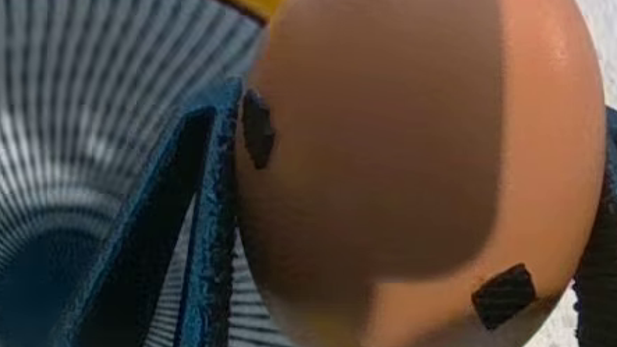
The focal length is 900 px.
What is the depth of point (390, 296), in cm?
9.4
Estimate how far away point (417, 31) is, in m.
0.090
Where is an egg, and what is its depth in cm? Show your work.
Location: (422, 99)
Endpoints: (236, 150), (605, 150)
Size in pixels = 605 - 236 = 369 px
Actual size ≈ 4.0 cm
Distance from the camera = focal length * actual size / size in pixels = 900 * 4.0 / 369 = 9.8 cm
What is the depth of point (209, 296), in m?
0.088
